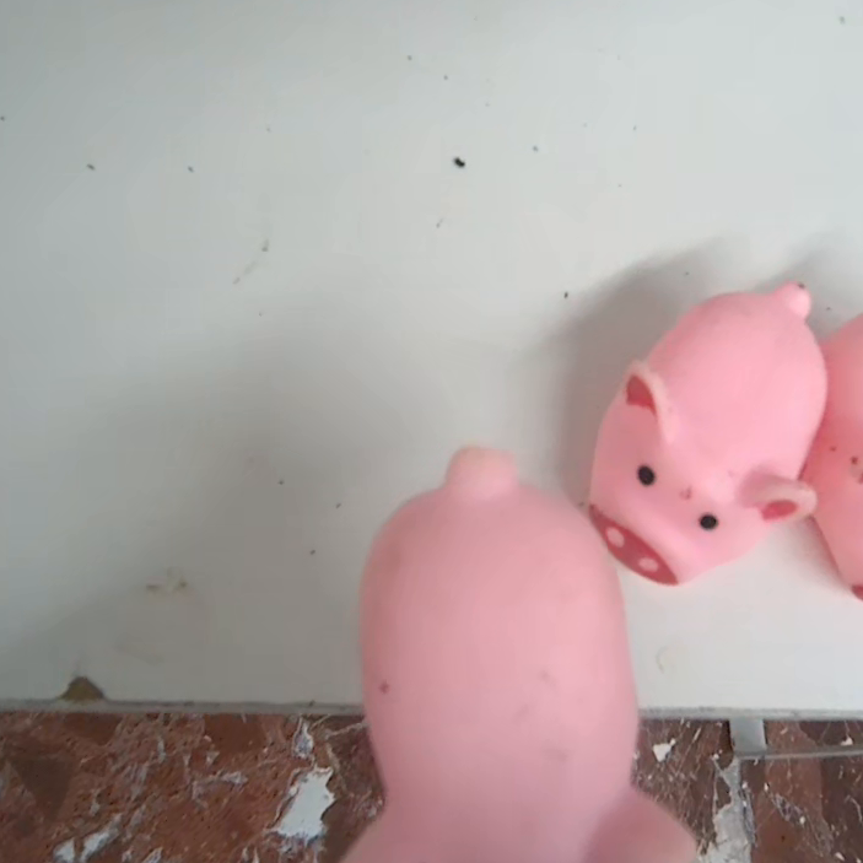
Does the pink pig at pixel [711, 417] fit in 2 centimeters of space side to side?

no

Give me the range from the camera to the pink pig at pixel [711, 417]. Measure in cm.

12.5

